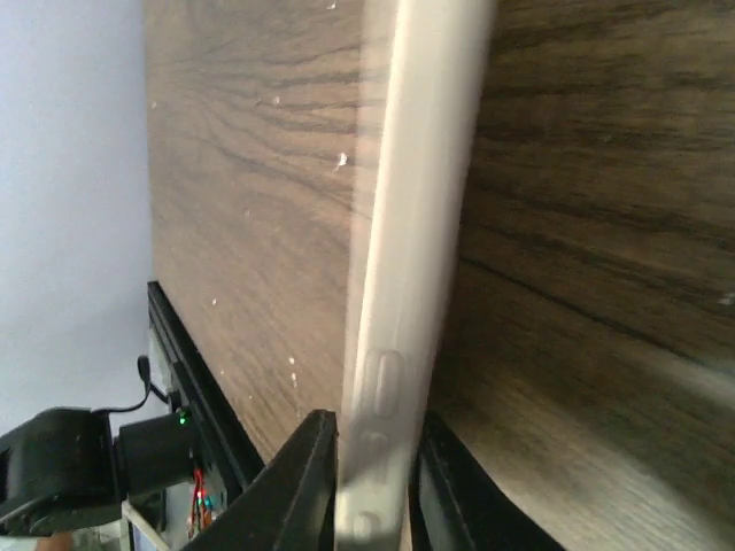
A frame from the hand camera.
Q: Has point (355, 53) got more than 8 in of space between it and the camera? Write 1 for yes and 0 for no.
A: 0
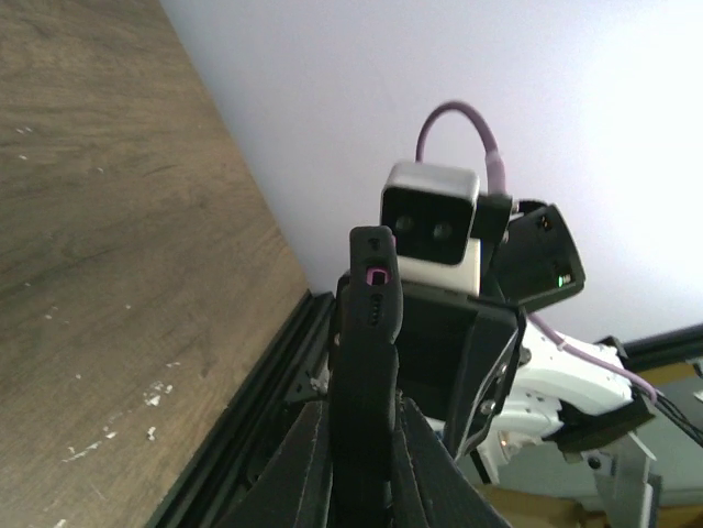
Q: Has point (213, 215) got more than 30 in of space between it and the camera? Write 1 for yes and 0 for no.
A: 0
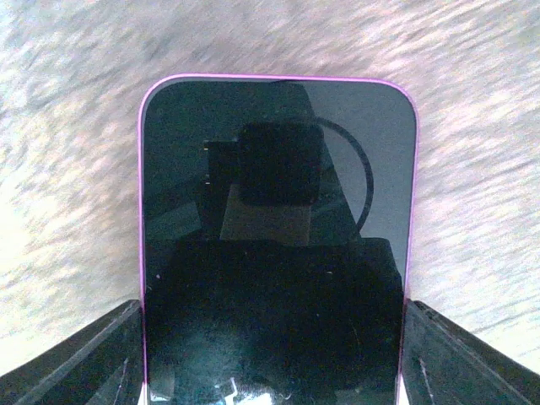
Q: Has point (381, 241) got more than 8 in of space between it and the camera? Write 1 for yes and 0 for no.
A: 0
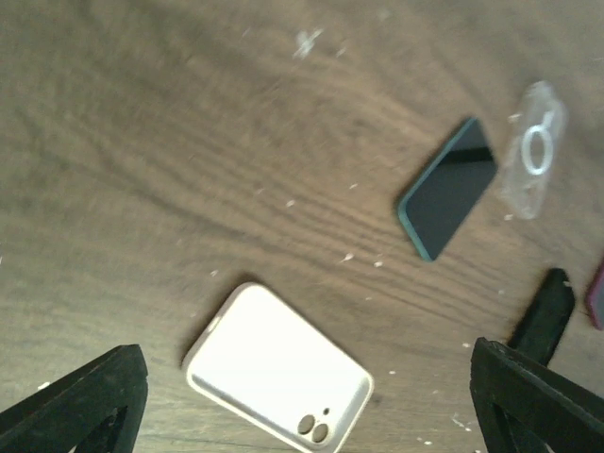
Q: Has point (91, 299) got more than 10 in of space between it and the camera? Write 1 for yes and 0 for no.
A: 0
